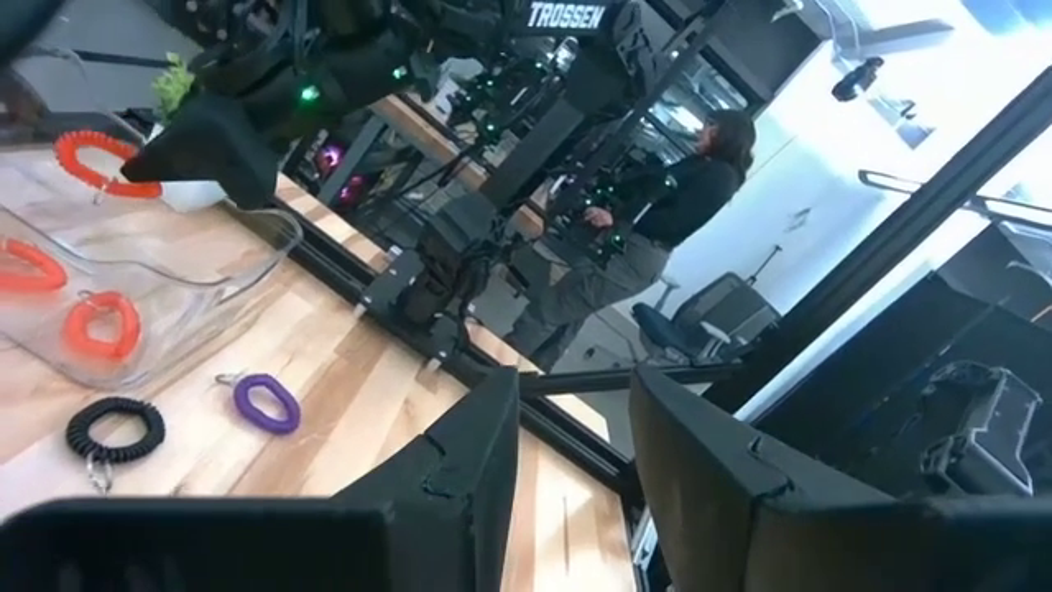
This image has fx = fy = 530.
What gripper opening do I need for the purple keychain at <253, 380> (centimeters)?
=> About 4.1 cm.
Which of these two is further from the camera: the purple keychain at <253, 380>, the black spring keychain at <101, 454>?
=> The purple keychain.
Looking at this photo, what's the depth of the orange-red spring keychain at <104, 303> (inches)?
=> About 15.3 in.
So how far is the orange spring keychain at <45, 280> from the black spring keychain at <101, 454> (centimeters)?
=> About 15.2 cm.
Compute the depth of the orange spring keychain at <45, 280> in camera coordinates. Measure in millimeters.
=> About 374 mm.
